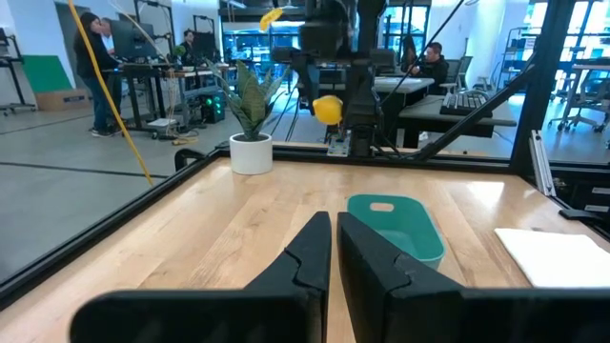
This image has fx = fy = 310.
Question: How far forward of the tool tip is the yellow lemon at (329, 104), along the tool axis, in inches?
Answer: 14.5in.

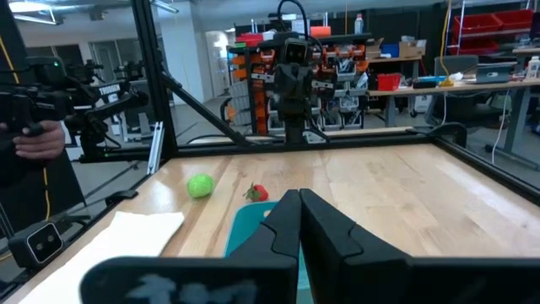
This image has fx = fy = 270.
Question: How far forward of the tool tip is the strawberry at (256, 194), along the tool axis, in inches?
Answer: 13.6in.

